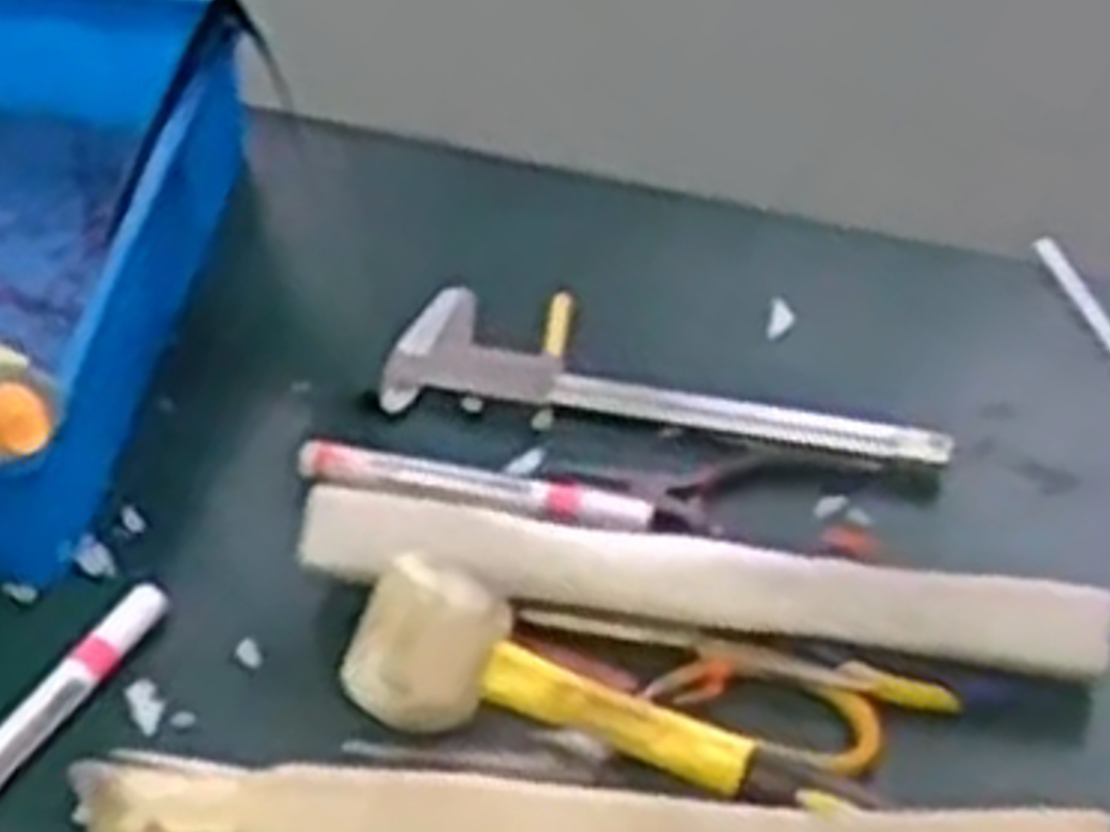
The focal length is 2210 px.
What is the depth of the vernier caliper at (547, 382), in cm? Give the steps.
Endpoints: (381, 368), (948, 436)
Actual size ≈ 23.5 cm
Size in the image = √((948 - 381)² + (436 - 368)²) = 571 px
Depth = focal length · actual size / size in the image = 2210 · 23.5 / 571 = 91.0 cm
